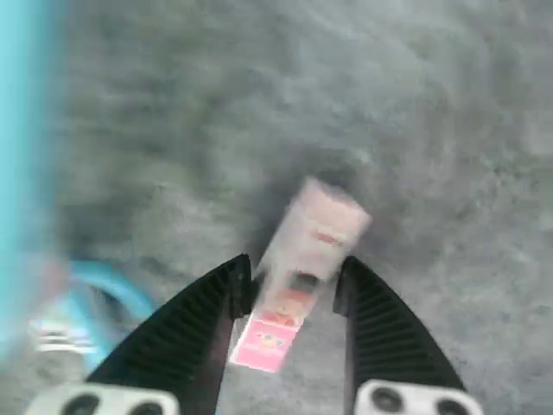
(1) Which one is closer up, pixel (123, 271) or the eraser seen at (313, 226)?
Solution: That's the eraser seen at (313, 226).
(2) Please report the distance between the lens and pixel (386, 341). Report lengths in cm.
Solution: Its depth is about 9.3cm.
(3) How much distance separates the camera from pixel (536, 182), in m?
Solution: I'd estimate 0.115m.
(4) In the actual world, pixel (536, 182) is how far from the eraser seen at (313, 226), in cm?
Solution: They're about 6.9cm apart.
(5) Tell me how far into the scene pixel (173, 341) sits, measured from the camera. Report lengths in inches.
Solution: Pixel (173, 341) sits about 3.6in away.
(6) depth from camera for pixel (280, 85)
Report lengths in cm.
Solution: I'd estimate 11.1cm.
